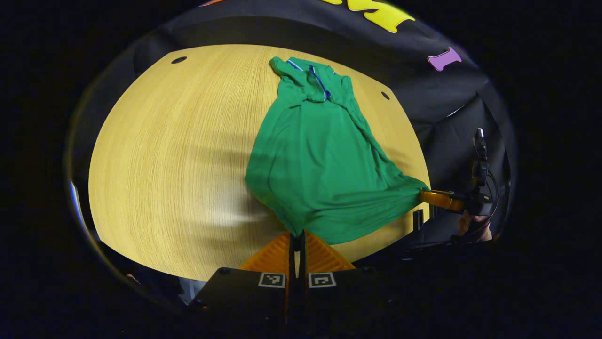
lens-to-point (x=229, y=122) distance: 0.225 meters
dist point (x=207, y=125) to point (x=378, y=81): 0.754 meters
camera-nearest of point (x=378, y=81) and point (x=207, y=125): point (x=207, y=125)
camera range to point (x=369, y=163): 0.311 meters
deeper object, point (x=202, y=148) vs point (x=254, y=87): point (x=254, y=87)
